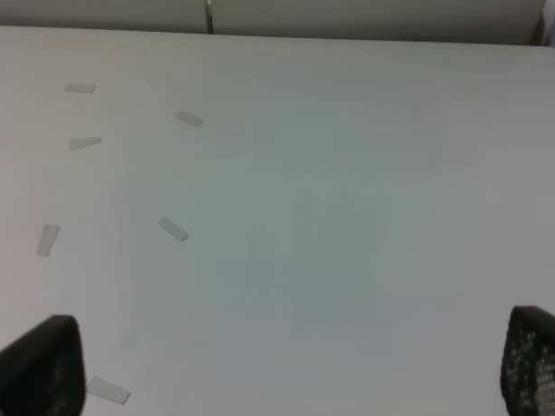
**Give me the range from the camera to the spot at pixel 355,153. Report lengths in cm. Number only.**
53.6

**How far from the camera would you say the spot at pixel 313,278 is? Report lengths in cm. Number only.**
41.9

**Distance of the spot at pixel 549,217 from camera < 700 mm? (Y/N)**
Y.

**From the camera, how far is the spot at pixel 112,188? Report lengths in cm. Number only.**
49.1

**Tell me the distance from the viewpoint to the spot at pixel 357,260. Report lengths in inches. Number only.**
17.4

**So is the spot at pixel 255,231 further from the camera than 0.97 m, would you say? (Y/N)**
N.

